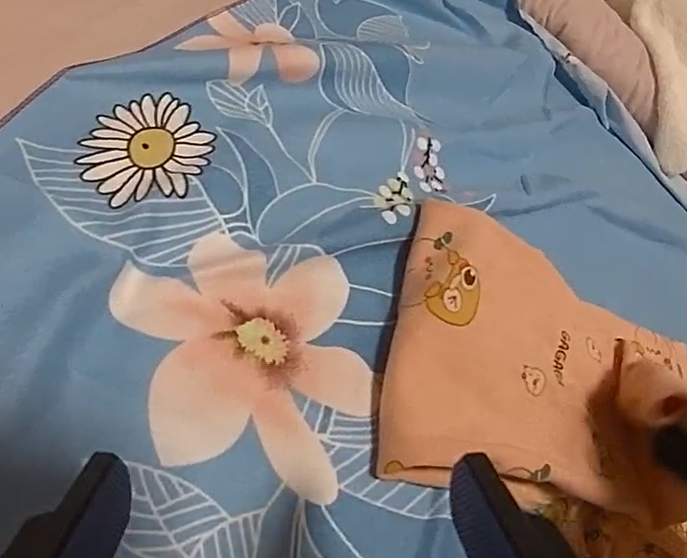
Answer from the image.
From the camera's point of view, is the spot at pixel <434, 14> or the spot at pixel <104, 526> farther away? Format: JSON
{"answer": "spot at pixel <434, 14>"}
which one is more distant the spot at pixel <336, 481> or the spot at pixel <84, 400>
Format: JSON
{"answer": "spot at pixel <336, 481>"}
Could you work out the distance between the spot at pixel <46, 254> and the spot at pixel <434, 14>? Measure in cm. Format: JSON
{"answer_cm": 39.0}
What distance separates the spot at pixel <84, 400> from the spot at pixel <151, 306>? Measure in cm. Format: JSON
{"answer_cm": 4.3}
